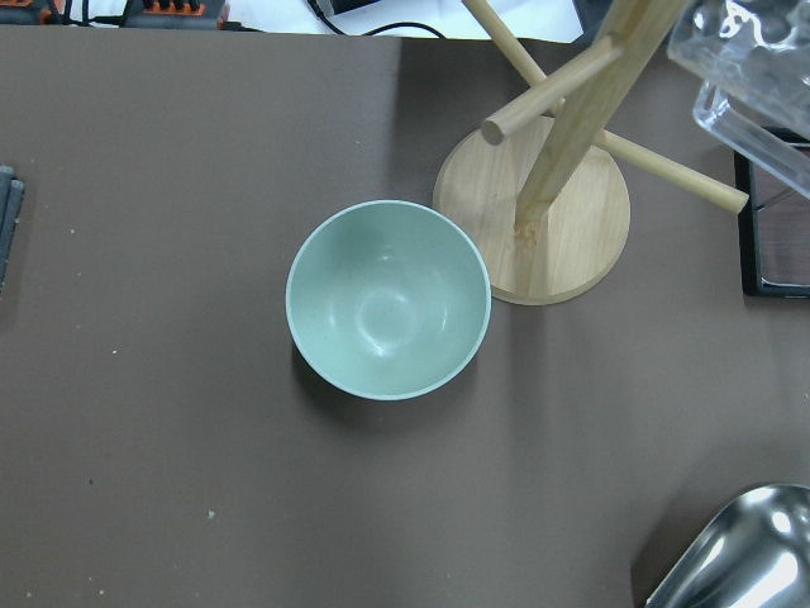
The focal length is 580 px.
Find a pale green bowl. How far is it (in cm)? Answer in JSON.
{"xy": [386, 302], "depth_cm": 43.5}
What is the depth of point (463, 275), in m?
0.407
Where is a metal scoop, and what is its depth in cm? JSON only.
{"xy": [742, 550], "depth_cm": 38.7}
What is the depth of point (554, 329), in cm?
44.0
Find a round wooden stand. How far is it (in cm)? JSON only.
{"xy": [558, 241], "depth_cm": 44.2}
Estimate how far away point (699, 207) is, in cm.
46.1
